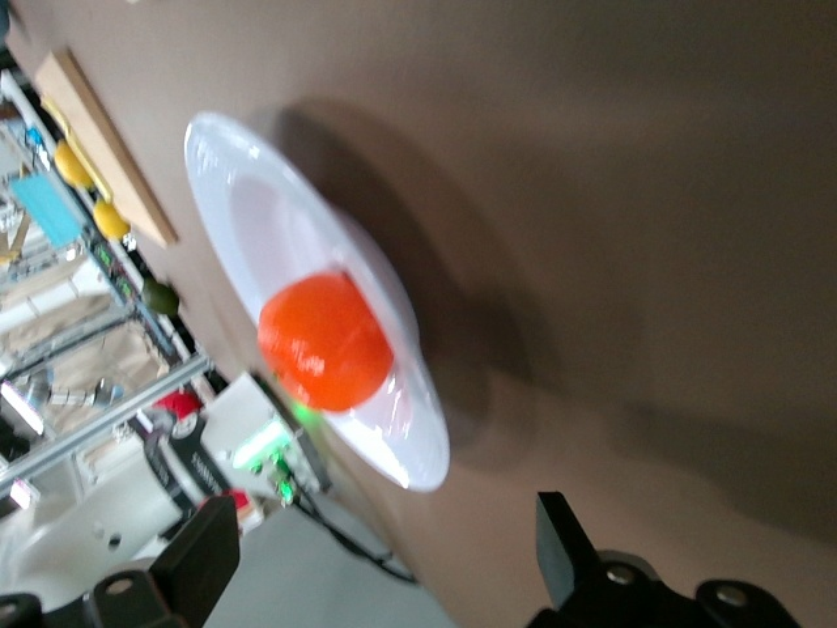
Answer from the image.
In this gripper-camera shot, is the orange seen at <323, 343> positioned within 40 mm of the fingertips, measured point to point? Reply YES or NO.
Answer:
NO.
Can you say whether the gripper must move left to come in line with the plate seen at <275, 232>, which is not moving? Reply YES or NO.
Answer:
YES.
In image coordinates, must the plate seen at <275, 232> move up or down to reach the orange seen at <323, 343>?
Answer:
Down.
If we drive the gripper forward 100 mm, do the fingertips go past the point where they'd be even with the plate seen at <275, 232>? Reply YES or NO.
Answer:
NO.
